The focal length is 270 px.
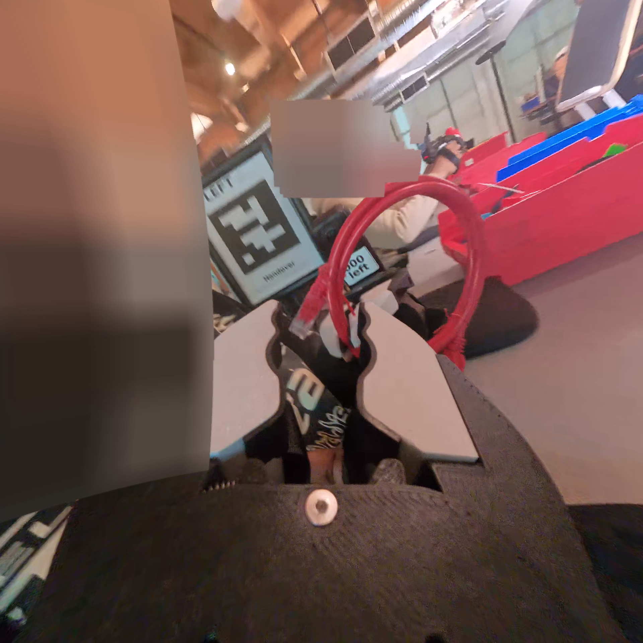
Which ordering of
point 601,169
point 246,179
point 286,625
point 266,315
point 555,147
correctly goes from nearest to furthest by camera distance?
point 286,625, point 266,315, point 601,169, point 246,179, point 555,147

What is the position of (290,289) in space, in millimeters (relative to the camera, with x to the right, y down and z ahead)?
(-73, -76, 632)

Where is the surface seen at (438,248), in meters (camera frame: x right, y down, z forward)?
(0.316, -0.197, 0.728)

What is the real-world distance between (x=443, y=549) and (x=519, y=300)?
32.8 centimetres

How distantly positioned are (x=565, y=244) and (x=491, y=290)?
0.10 meters

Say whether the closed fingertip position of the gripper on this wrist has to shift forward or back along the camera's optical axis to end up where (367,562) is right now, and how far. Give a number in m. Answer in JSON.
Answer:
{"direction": "back", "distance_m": 0.101}

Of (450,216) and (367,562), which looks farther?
(450,216)

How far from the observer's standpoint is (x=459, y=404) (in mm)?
75

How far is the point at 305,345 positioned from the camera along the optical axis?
1.563 ft

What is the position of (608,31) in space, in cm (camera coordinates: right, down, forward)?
(78.6, -79.3, 73.9)

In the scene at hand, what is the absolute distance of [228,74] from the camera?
3.73 metres

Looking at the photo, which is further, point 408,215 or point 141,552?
point 408,215

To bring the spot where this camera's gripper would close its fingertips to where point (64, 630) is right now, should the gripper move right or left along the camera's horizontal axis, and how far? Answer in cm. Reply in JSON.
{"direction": "left", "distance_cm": 3.6}

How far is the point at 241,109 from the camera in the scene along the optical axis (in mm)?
4354

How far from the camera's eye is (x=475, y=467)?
6.1 cm

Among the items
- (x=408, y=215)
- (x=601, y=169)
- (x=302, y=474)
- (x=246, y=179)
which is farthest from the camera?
(x=408, y=215)

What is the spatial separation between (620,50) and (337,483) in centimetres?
123.6

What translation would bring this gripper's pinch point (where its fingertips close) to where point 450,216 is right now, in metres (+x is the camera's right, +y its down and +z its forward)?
(0.243, -0.190, 0.364)

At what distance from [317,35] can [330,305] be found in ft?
18.25

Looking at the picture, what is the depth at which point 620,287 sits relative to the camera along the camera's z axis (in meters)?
0.26

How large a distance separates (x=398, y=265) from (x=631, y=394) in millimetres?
875

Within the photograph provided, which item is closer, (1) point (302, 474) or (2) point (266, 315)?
(2) point (266, 315)

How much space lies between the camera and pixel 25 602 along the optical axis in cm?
15.3

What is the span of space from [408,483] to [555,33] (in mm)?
7042

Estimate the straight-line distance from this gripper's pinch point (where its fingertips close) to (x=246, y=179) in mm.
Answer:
539

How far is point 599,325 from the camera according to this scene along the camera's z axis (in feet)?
0.78

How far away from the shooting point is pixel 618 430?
16.5 cm
